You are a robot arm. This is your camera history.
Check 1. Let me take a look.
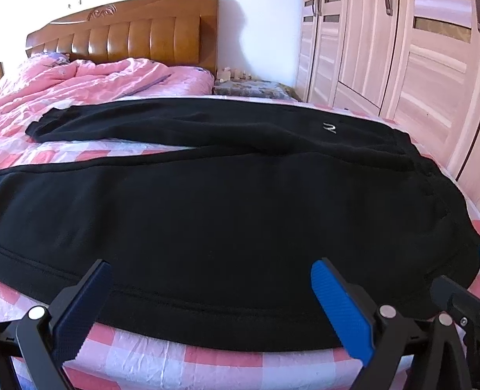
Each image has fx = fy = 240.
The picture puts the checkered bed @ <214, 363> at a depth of 0.14 meters.
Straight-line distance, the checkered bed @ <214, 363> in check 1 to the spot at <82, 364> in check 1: 0.11 meters.
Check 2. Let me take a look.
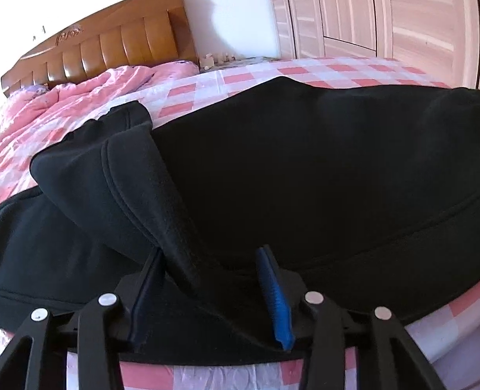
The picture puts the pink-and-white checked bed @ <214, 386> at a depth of 0.09 meters.
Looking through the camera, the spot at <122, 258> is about 0.15 meters away.
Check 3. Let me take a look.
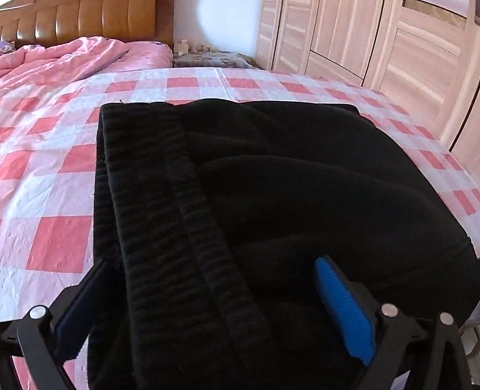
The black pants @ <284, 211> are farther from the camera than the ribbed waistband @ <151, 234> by 0.03 meters.
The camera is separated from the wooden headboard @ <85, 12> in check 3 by 0.96 meters.
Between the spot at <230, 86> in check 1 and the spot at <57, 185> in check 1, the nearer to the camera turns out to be the spot at <57, 185> in check 1.
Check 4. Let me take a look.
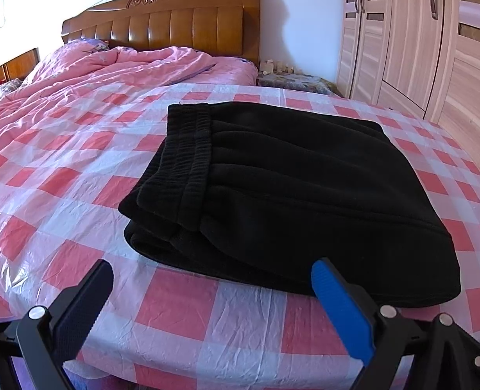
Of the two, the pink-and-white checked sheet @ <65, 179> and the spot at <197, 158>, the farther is the pink-and-white checked sheet @ <65, 179>.
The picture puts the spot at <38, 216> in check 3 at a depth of 0.16 meters.
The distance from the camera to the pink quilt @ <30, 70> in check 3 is 0.63 meters.
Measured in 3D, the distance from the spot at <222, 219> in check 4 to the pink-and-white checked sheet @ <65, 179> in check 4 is 0.27 meters.
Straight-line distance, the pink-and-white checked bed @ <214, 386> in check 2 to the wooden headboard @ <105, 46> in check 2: 1.87 meters.
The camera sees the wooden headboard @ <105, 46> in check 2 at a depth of 1.26 meters.
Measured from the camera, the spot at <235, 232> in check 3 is 0.11 meters away.
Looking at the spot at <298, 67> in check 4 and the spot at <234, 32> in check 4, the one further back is the spot at <298, 67> in check 4.
